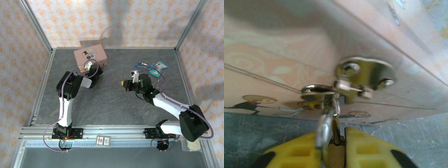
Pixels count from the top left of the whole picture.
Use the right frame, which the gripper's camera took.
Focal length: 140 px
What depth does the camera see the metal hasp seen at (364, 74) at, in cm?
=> 5.4 cm
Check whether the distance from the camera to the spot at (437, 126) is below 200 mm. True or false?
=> False
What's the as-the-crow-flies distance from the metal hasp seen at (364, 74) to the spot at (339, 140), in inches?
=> 2.0 in
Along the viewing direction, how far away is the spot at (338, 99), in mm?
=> 71 mm
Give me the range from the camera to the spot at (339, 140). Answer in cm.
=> 8.7 cm
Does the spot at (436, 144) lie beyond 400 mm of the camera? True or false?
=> False
